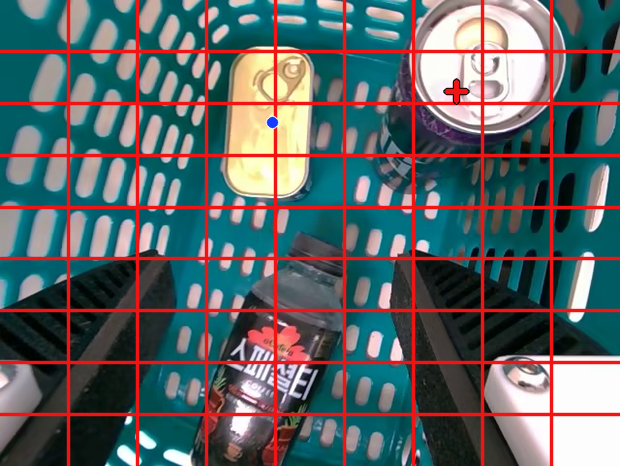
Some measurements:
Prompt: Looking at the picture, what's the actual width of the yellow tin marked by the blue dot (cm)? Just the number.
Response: 5.5

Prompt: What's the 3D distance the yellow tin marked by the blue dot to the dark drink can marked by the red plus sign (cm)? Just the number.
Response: 13.5

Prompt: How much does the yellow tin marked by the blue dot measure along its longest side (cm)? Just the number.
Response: 10.1

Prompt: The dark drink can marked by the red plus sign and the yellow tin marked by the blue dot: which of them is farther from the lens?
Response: yellow tin

